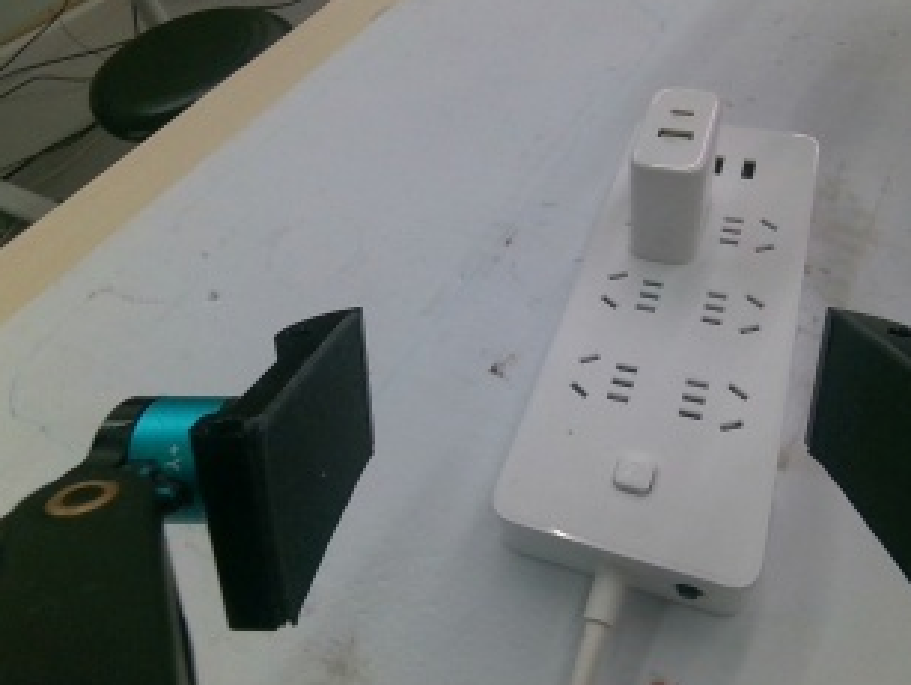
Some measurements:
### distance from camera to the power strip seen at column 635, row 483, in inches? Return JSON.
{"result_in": 8.1}

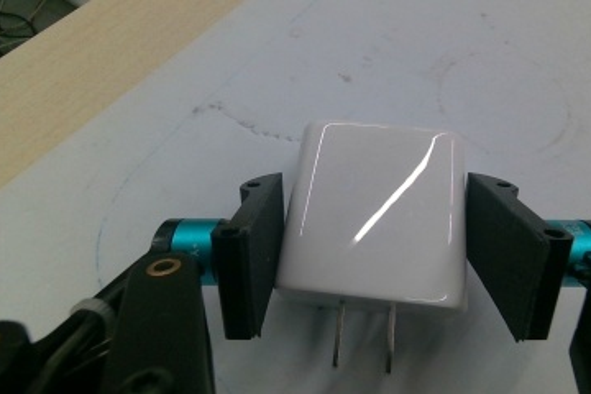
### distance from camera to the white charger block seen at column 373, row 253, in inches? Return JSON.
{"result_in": 3.2}

